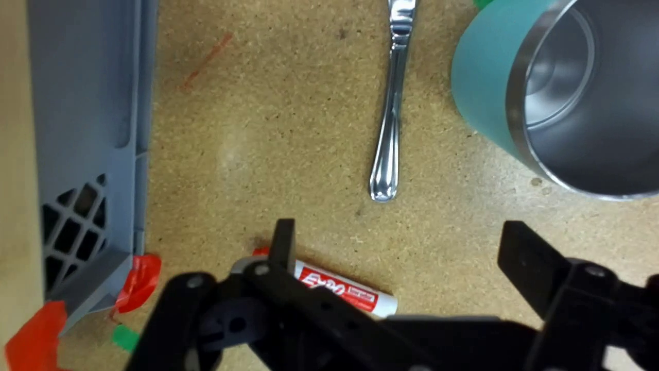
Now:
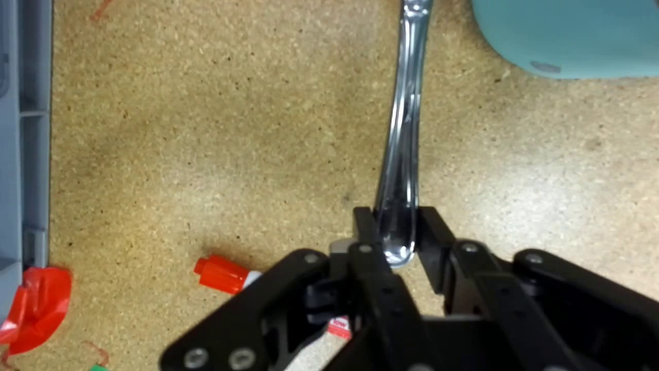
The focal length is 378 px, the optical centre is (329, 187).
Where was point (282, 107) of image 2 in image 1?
[314, 151]
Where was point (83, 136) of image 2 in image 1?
[172, 166]
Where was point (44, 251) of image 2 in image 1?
[142, 244]
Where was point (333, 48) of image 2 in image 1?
[352, 111]
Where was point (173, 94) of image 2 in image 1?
[237, 140]
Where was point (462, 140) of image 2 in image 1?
[442, 176]
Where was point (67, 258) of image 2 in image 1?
[158, 248]
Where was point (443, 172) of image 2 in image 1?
[427, 198]
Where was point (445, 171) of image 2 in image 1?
[429, 197]
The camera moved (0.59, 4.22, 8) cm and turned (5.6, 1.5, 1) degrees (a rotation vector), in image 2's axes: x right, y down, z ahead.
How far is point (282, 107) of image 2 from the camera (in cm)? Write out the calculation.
In image 1: (314, 151)
Lens distortion: small
Without the rotation = (314, 151) rotated by (-5.6, -1.5, -1) degrees = (304, 188)
Disparity in y = 188 - 107 = 81 px
Pixels from centre = 188 - 187 = 1 px
Depth = (focal length × move down - pixels from centre × move ahead) / disparity = (378 × 4.22 - 1 × 8) / 81 = (1595.16 - 8) / 81 = 1587.16 / 81 = 19.6 cm
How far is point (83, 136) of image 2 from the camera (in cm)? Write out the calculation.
In image 1: (172, 166)
Lens distortion: small
Without the rotation = (172, 166) rotated by (-5.6, -1.5, -1) degrees = (160, 206)
Disparity in x = 160 - 83 = 77 px
Pixels from centre = 160 - 329 = -169 px
Depth = (focal length × move right - pixels from centre × move ahead) / disparity = (378 × 0.59 - (-169) × 8) / 77 = (223.02 - (-1352)) / 77 = 1575.02 / 77 = 20.5 cm
